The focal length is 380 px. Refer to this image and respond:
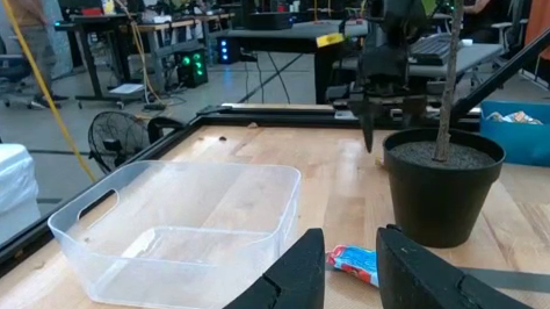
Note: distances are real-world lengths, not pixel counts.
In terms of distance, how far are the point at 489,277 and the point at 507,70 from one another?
0.464 metres

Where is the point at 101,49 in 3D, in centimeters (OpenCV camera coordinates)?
(-181.8, -110.4, 421.8)

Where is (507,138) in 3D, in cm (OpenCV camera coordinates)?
(36.0, -2.5, 54.7)

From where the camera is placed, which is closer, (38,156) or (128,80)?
(38,156)

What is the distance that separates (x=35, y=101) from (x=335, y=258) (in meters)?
4.180

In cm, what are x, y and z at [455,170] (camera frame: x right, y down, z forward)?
(16.6, 1.4, 32.9)

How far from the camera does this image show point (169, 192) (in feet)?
1.619

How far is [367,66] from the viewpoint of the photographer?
0.495m

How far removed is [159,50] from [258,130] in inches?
126.13

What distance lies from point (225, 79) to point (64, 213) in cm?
406.8

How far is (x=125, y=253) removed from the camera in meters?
0.415

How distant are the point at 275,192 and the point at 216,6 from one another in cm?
393.7

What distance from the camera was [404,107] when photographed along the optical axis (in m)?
0.509

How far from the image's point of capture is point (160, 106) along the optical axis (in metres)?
3.459

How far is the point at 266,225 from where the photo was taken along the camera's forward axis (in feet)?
1.464

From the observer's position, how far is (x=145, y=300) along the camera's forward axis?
0.335m

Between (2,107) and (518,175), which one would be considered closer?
(518,175)

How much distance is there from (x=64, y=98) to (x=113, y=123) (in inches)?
91.22

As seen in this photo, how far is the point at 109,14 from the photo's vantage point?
345.0 cm

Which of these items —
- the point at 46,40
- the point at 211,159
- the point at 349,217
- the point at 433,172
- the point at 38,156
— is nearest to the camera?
the point at 433,172

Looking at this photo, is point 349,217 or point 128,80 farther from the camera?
point 128,80

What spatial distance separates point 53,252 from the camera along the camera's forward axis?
1.402 ft

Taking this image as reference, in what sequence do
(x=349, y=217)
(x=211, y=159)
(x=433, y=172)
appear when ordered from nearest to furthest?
(x=433, y=172) < (x=349, y=217) < (x=211, y=159)
